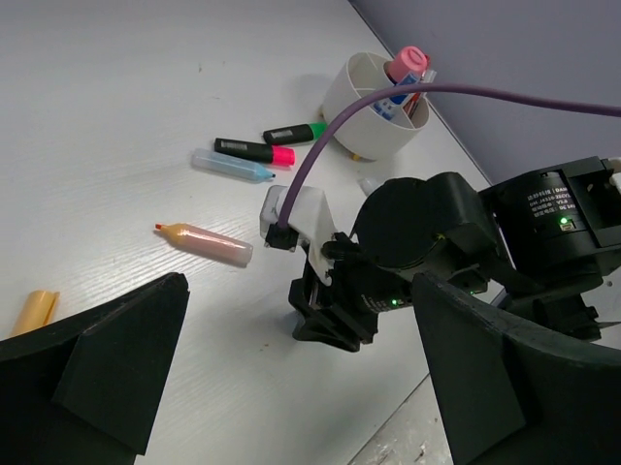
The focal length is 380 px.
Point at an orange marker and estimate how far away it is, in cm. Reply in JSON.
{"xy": [206, 242], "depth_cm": 39.6}
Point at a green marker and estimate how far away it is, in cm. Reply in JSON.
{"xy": [303, 133], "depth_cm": 53.8}
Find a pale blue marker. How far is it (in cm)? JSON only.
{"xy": [223, 164], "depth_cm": 45.4}
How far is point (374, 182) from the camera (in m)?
0.571
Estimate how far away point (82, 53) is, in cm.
44.2
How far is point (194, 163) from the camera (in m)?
0.446
